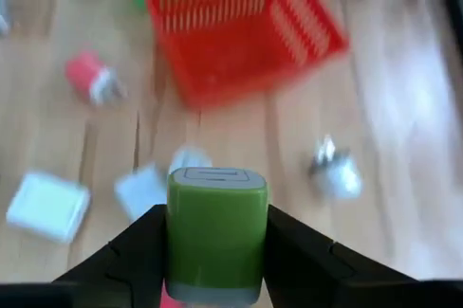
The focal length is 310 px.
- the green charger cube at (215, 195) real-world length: 1.6 inches
